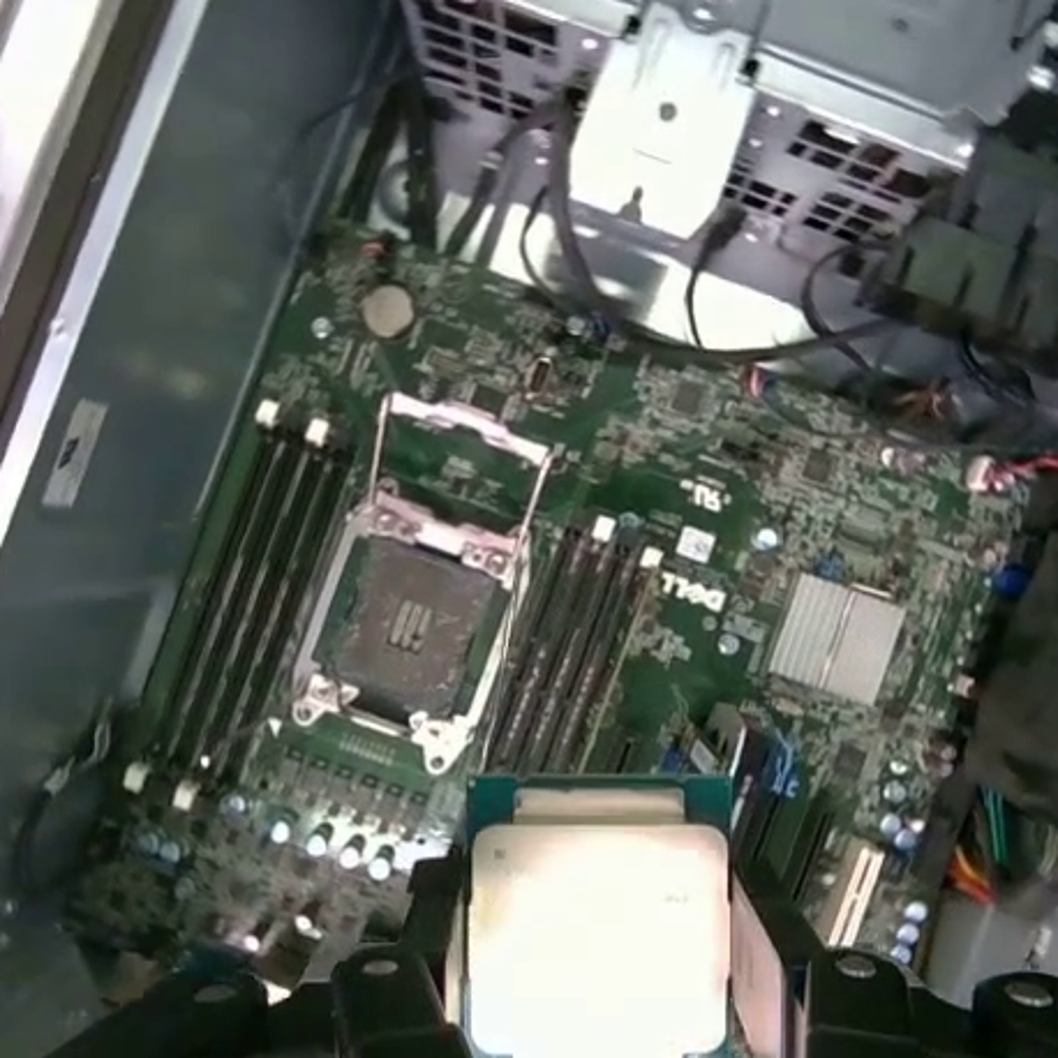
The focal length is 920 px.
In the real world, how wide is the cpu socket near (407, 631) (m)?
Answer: 0.074
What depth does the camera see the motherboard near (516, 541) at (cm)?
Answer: 35.3
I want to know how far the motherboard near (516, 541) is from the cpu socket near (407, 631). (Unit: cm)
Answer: 5.6
